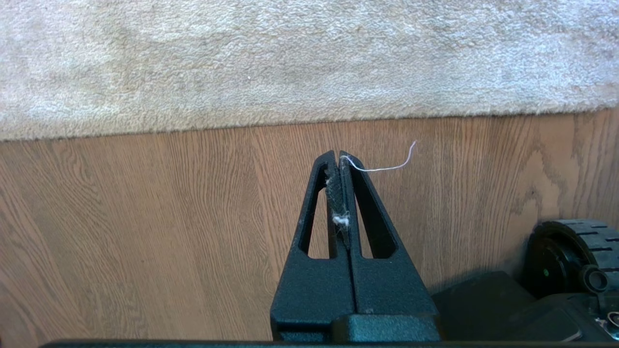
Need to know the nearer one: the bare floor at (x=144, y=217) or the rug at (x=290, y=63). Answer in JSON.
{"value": "rug"}
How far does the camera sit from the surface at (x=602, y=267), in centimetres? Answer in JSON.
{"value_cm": 36.2}
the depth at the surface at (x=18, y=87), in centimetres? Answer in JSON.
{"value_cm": 43.1}
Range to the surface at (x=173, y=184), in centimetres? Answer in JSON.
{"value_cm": 48.3}
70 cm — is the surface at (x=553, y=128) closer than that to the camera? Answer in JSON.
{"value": true}
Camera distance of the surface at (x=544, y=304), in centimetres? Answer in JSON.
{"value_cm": 32.4}
